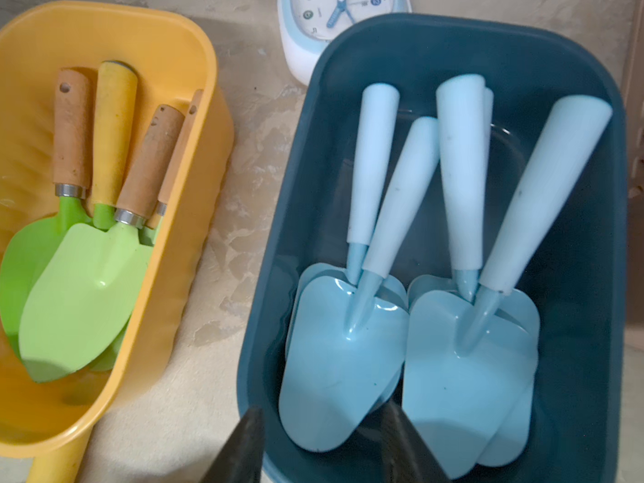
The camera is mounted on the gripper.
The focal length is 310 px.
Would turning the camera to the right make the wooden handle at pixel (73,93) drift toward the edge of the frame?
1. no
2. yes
2.
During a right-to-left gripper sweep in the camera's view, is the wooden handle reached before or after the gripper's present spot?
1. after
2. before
1.
